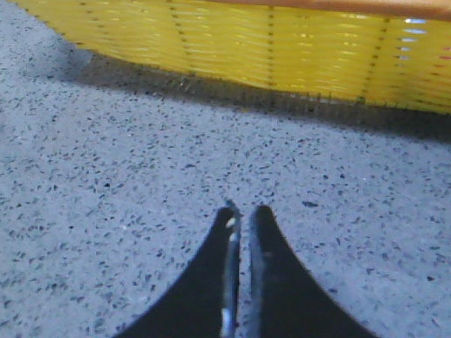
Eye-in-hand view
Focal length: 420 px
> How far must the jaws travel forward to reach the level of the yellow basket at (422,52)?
7.4 centimetres
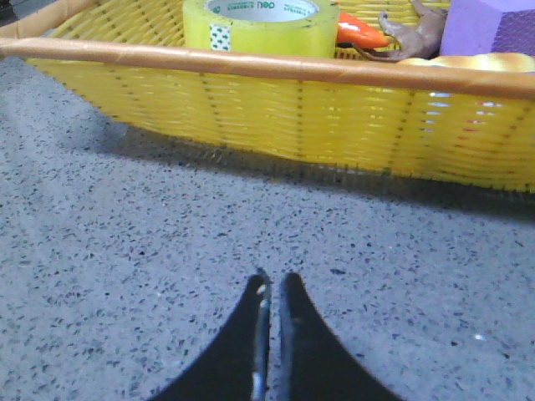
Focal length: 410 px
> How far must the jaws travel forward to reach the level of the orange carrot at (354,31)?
26.4 centimetres
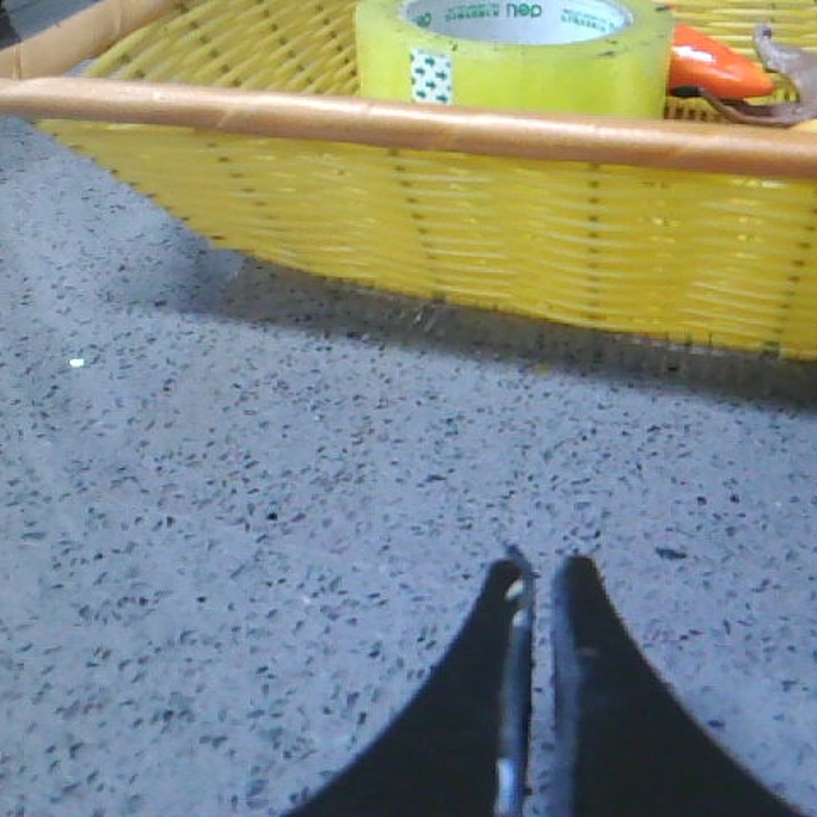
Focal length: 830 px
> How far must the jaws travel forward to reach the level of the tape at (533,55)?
17.3 centimetres
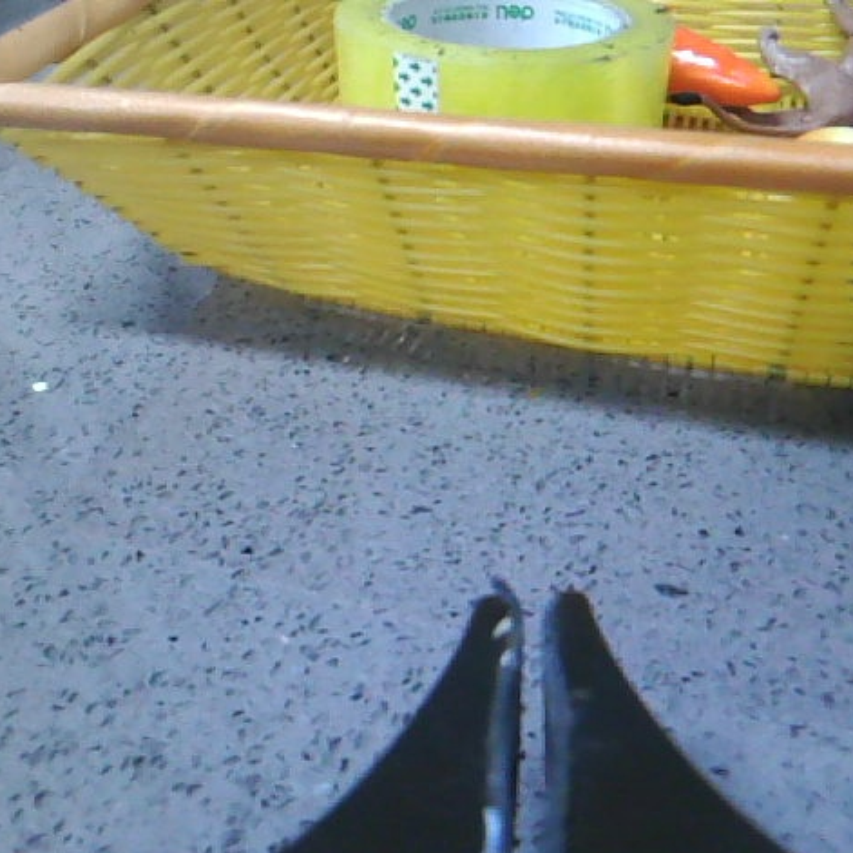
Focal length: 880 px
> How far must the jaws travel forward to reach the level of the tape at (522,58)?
17.4 centimetres
